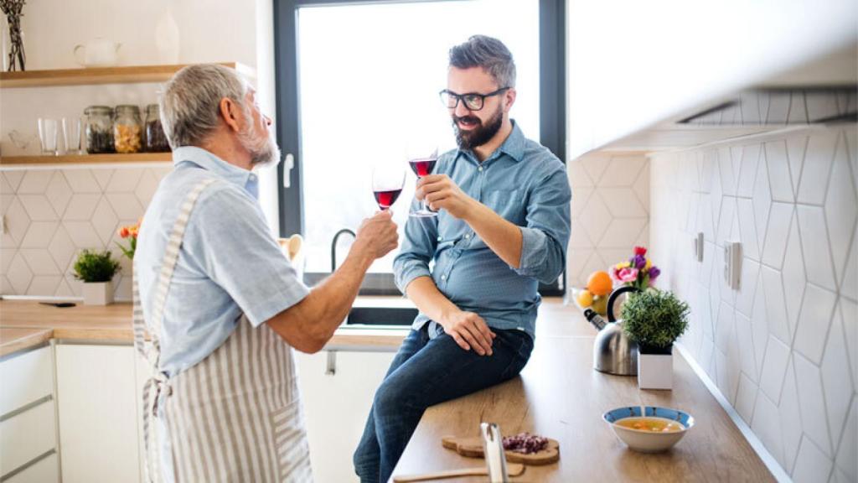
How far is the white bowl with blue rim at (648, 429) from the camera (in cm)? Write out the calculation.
Edges: (603, 419), (694, 419)
Actual size ≈ 16.0 cm
Size in pixels = 694 - 603 = 91 px
Focal length ≈ 830 px
Distance from the camera = focal length * actual size / size in pixels = 830 * 16.0 / 91 = 145.9 cm
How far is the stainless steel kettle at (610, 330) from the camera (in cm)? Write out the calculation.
Edges: (622, 286), (623, 376)
Actual size ≈ 21.8 cm
Size in pixels = sqrt((623 - 622)^2 + (376 - 286)^2) = 90 px
Distance from the camera = focal length * actual size / size in pixels = 830 * 21.8 / 90 = 201.0 cm
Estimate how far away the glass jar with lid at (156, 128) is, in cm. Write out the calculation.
Edges: (148, 104), (160, 152)
Actual size ≈ 18.8 cm
Size in pixels = sqrt((160 - 148)^2 + (152 - 104)^2) = 49 px
Distance from the camera = focal length * actual size / size in pixels = 830 * 18.8 / 49 = 318.4 cm
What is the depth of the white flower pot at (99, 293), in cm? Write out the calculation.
Edges: (81, 293), (113, 293)
Actual size ≈ 12.8 cm
Size in pixels = 113 - 81 = 32 px
Distance from the camera = focal length * actual size / size in pixels = 830 * 12.8 / 32 = 332.0 cm
